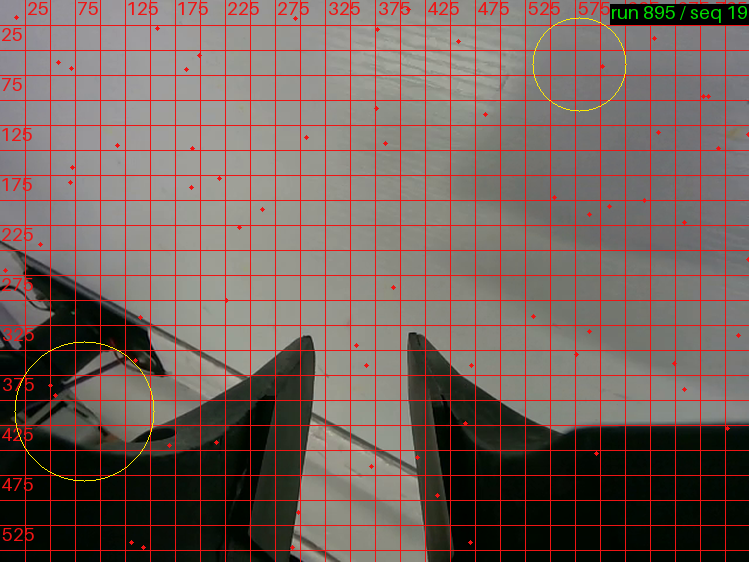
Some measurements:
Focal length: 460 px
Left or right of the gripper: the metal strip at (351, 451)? left
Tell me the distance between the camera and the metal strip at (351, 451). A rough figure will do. 38 centimeters
